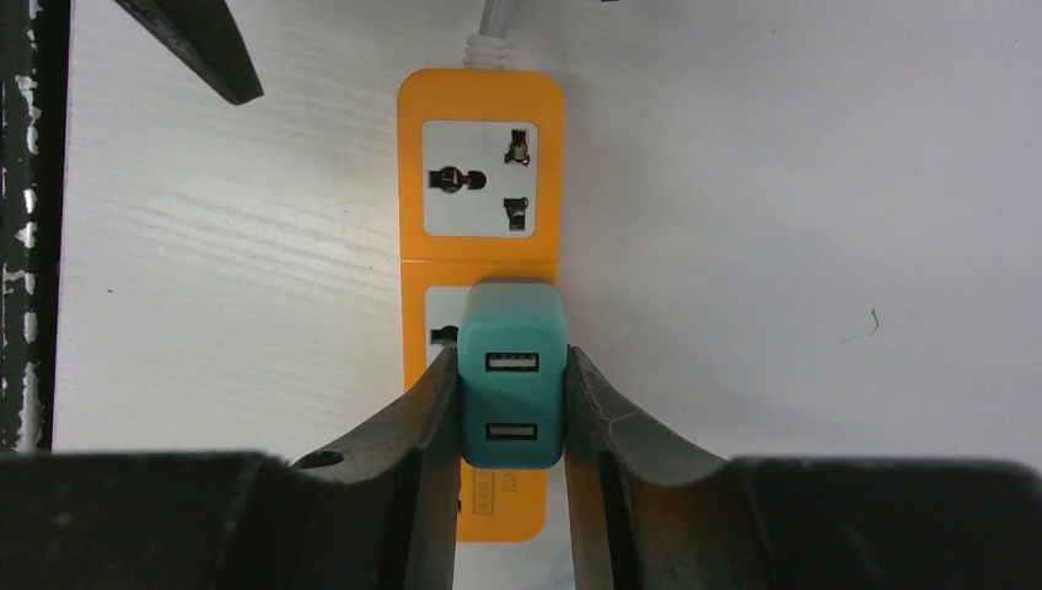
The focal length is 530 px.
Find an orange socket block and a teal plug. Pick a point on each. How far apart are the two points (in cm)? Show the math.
Orange socket block: pixel (442, 95), depth ~ 15.0 cm
Teal plug: pixel (511, 328), depth ~ 12.3 cm
Offset in the image plane ~ 6.7 cm
Depth offset = 15.0 - 12.3 = 2.7 cm
Total distance = sqrt(offset in the image plane**2 + depth offset**2) = sqrt(6.7**2 + 2.7**2) = 7.2 cm
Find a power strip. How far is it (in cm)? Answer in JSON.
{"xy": [479, 116], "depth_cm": 15.1}
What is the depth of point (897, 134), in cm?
19.5
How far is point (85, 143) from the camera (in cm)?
17.8
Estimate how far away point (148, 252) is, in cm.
18.8
